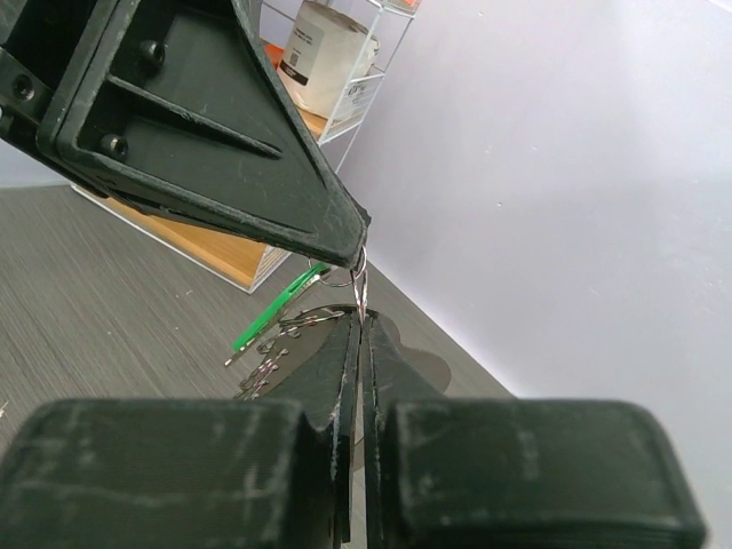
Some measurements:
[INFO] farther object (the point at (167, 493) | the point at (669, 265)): The point at (669, 265)
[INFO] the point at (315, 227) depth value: 13.0 centimetres
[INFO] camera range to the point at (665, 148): 59.0 centimetres
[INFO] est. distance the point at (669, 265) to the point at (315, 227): 64.7 centimetres
